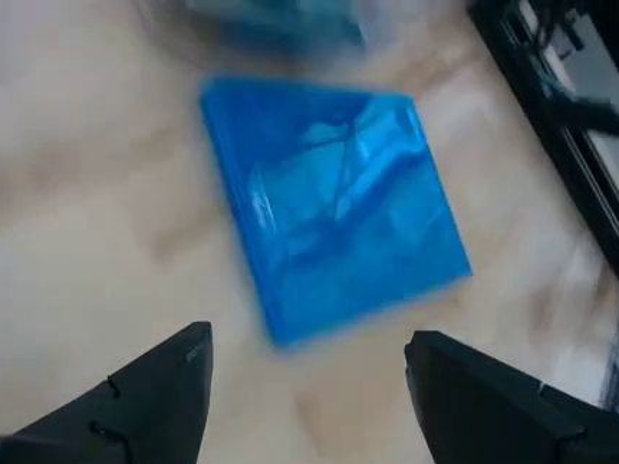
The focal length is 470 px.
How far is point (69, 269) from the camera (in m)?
0.197
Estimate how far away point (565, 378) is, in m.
0.442
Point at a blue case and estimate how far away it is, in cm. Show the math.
Location: (354, 246)
Edge pixels: (294, 81), (373, 309)
Size in the image = sqrt((373 - 294)**2 + (309 - 81)**2) = 241 px
Real size ~ 16.2 cm
Depth = focal length * real size / size in the image = 470 * 16.2 / 241 = 31.6 cm
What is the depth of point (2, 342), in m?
0.174
